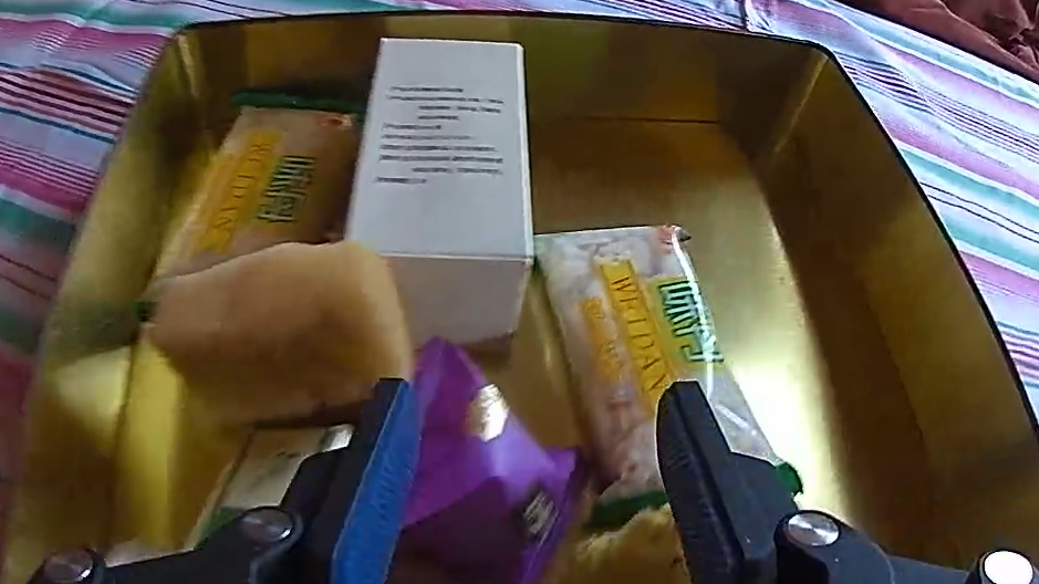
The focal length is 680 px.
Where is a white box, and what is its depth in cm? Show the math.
Pixel: (446, 164)
Edges: (352, 191), (531, 191)
Span in pixels = 531 - 352 = 179 px
Real span: about 5.1 cm
Depth = focal length * real span / span in pixels = 680 * 5.1 / 179 = 19.4 cm
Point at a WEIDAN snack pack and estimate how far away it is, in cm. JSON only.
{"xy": [640, 319], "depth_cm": 20.5}
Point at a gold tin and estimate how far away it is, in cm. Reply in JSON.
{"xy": [927, 219], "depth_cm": 21.5}
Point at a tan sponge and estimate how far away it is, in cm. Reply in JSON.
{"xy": [286, 341], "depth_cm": 14.0}
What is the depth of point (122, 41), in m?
0.30
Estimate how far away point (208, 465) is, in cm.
17.9
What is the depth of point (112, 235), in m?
0.18
